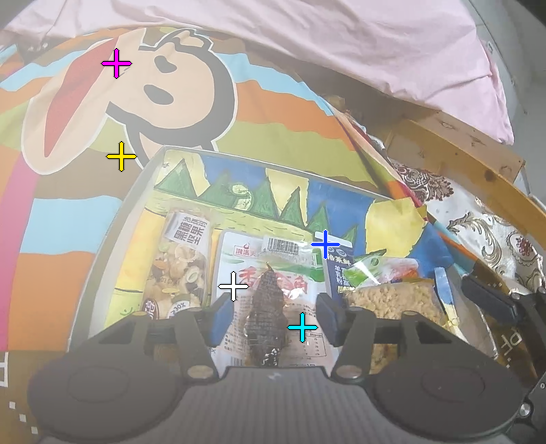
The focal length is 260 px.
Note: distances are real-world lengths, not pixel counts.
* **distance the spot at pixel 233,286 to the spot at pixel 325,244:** 4.5 inches
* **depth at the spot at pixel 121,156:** 8.8 inches
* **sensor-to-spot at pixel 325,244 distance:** 10.0 inches
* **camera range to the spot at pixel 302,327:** 6.8 inches
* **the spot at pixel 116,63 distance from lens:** 9.4 inches
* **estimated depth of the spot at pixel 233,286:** 7.0 inches
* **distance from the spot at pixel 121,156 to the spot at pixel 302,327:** 9.5 inches
